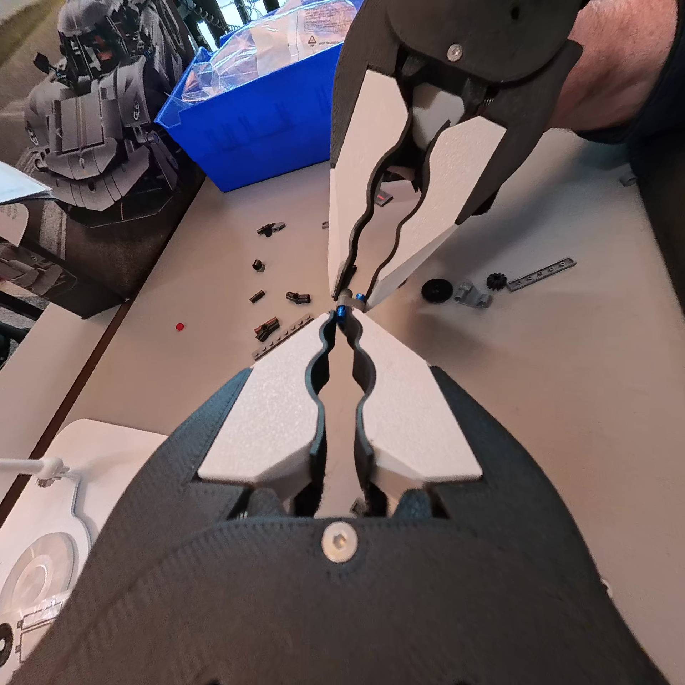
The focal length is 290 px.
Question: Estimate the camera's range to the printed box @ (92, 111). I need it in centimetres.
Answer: Approximately 31.2cm

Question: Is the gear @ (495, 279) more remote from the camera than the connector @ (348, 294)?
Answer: Yes

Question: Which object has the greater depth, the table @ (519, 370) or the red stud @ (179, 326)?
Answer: The red stud

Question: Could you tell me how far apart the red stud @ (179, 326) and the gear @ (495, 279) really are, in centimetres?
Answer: Approximately 30.3cm

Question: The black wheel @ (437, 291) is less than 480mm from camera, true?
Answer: Yes

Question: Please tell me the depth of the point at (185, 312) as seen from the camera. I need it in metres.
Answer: Approximately 0.318m

